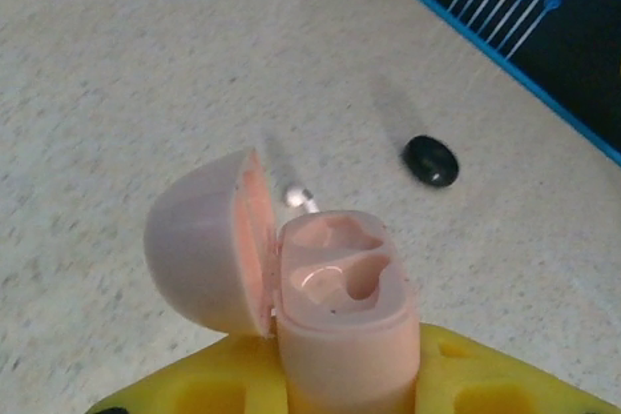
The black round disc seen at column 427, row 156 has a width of 5 cm.
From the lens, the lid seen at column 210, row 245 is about 6 cm away.
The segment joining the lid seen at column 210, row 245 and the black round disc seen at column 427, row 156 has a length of 36 cm.
